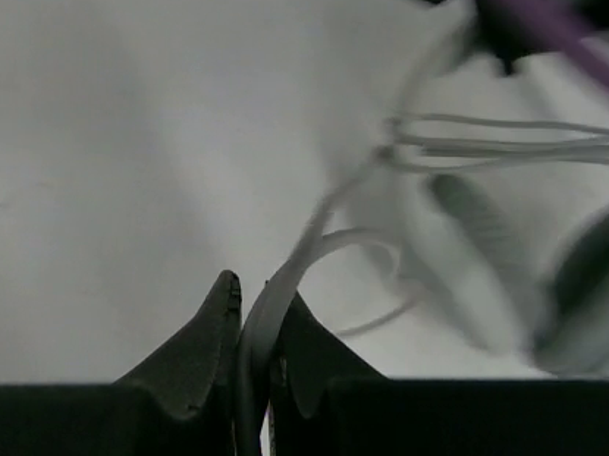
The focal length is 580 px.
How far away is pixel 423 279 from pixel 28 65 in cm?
36.5

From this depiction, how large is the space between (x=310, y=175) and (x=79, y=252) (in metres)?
0.19

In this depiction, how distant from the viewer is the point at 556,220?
46.8cm

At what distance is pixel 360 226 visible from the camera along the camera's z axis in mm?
456

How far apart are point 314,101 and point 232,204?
10.8cm

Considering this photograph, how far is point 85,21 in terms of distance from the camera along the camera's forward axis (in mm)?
467

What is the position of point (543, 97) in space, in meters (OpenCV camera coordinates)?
(0.196, -0.108, 0.483)

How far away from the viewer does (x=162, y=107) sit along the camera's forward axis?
1.510ft

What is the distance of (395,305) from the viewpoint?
449mm

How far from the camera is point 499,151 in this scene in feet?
1.55

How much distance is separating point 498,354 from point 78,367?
1.026ft

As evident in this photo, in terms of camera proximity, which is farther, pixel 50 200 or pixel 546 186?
pixel 546 186

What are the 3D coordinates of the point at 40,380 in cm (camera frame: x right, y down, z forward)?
(-19.7, 11.4, 42.2)

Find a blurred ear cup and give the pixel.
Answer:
(605, 292)

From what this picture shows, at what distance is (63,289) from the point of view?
0.43 metres

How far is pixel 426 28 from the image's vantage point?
0.49 m

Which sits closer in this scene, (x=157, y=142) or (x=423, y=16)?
(x=157, y=142)

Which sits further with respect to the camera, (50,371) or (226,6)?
(226,6)

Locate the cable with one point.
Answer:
(291, 270)
